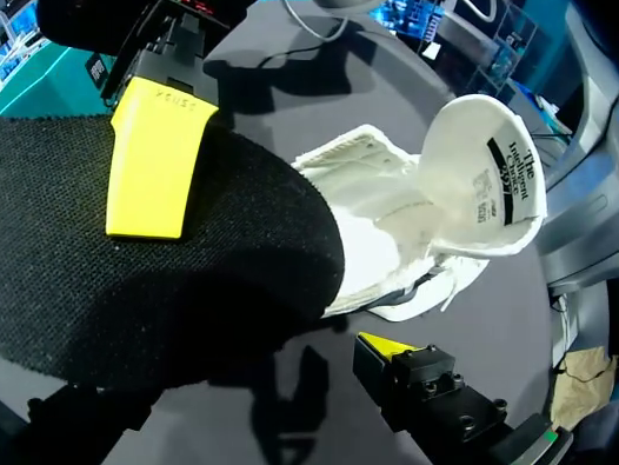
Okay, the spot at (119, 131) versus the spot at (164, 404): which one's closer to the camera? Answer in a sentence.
Between the spot at (164, 404) and the spot at (119, 131), the nearer to the camera turns out to be the spot at (119, 131).
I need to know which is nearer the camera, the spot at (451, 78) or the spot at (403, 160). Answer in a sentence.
Comparing the spot at (451, 78) and the spot at (403, 160), the smaller distance from the camera belongs to the spot at (403, 160).
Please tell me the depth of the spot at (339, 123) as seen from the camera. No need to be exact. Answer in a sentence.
Relative to the camera, the spot at (339, 123) sits at a depth of 28 centimetres.
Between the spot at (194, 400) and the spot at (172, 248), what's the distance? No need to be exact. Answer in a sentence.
In the real scene, the spot at (194, 400) and the spot at (172, 248) are separated by 17 centimetres, point to point.
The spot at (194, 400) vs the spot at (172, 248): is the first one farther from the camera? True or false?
true
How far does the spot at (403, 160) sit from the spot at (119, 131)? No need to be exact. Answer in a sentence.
distance from the spot at (119, 131) to the spot at (403, 160) is roughly 13 centimetres
